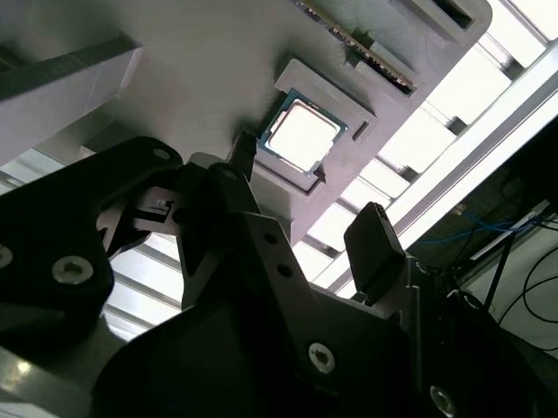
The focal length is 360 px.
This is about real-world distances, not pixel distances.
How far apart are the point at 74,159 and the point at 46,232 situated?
0.185 m

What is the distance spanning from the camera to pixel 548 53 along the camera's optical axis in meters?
0.189

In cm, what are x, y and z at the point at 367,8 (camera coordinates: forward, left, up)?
(17.4, -4.4, 9.9)

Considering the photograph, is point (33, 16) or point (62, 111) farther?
point (33, 16)

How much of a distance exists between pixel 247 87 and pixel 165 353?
164 mm

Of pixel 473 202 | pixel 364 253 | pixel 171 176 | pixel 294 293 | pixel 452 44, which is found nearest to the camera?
pixel 294 293

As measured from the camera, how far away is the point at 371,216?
148 millimetres

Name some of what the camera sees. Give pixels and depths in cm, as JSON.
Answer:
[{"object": "cpu", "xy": [304, 136], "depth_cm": 19.7}, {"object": "tray", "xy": [202, 74], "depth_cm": 19.3}]

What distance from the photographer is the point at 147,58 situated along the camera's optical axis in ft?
0.625

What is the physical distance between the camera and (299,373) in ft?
0.197

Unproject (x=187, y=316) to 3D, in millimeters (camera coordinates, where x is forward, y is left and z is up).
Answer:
(69, 18, -21)

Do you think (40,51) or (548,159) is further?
(548,159)

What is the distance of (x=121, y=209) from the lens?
0.092 meters

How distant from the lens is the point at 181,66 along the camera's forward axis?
0.629 feet

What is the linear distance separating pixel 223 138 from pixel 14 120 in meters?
0.114

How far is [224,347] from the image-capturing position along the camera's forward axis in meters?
0.066

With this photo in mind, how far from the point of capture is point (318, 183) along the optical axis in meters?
0.214

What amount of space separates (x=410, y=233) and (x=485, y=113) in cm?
9.1
